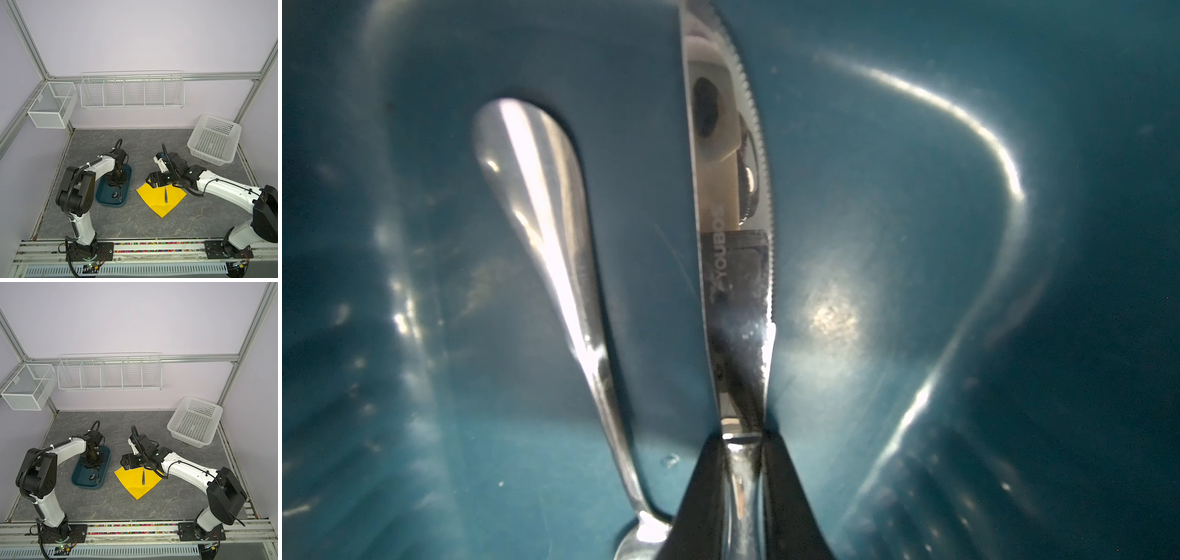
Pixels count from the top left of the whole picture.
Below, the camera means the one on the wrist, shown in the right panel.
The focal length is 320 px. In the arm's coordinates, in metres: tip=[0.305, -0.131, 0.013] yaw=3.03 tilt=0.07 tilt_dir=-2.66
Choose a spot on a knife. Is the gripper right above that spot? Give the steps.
Knife: at (733, 270)
Going straight down, the gripper lands at: (732, 450)
Gap right in the picture ≈ 0.000 m
Gap up in the picture ≈ 0.057 m
Picture right, in the arm's axes = (cos(yaw), sin(yaw)) = (cos(3.03), sin(3.03)) = (-0.994, 0.111)
Picture up, in the arm's axes = (-sin(yaw), cos(yaw)) = (-0.111, -0.994)
Move = gap right × picture right + gap up × picture up = 0.000 × (-0.994, 0.111) + 0.057 × (-0.111, -0.994) = (-0.006, -0.057) m
Target = tip + move = (0.305, -0.131) + (-0.006, -0.057) = (0.299, -0.188) m
Length of the move = √((-0.006)² + (-0.057)²) = 0.057 m
Lined up (within 0.02 m)? 0.057 ≥ 0.02, so no
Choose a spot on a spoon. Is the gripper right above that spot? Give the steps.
Spoon: at (554, 252)
Going straight down, the gripper lands at: (732, 450)
Gap right in the picture ≈ -0.038 m
Gap up in the picture ≈ 0.061 m
Picture right, in the arm's axes = (cos(yaw), sin(yaw)) = (cos(3.03), sin(3.03)) = (-0.994, 0.111)
Picture up, in the arm's axes = (-sin(yaw), cos(yaw)) = (-0.111, -0.994)
Move = gap right × picture right + gap up × picture up = -0.038 × (-0.994, 0.111) + 0.061 × (-0.111, -0.994) = (0.031, -0.065) m
Target = tip + move = (0.305, -0.131) + (0.031, -0.065) = (0.336, -0.196) m
Length of the move = √(0.031² + (-0.065)²) = 0.072 m
Lined up (within 0.02 m)? 0.072 ≥ 0.02, so no
